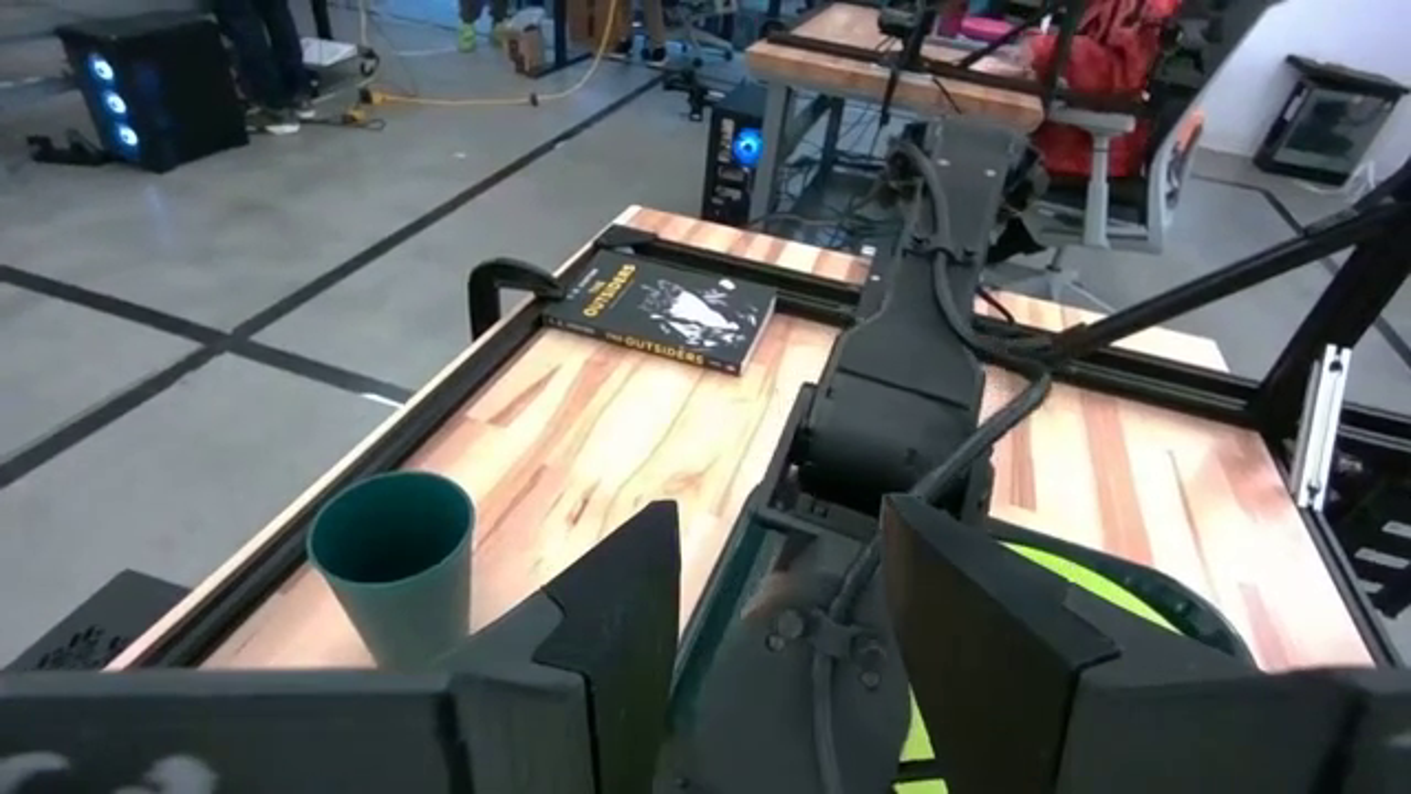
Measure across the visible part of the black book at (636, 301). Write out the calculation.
Actual span ≈ 21.1 cm
Endpoints: (570, 285), (760, 333)
Apparent span = sqrt((760 - 570)^2 + (333 - 285)^2) = 196 px
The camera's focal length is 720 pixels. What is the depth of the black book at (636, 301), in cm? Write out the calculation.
Distance = focal length * actual span / apparent span = 720 * 21.1 / 196 = 77.5 cm
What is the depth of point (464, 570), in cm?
38.0
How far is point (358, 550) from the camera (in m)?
0.398
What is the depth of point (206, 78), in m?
2.847
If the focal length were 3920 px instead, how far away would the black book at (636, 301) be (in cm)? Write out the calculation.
Distance = focal length * actual span / apparent span = 3920 * 21.1 / 196 = 422.0 cm
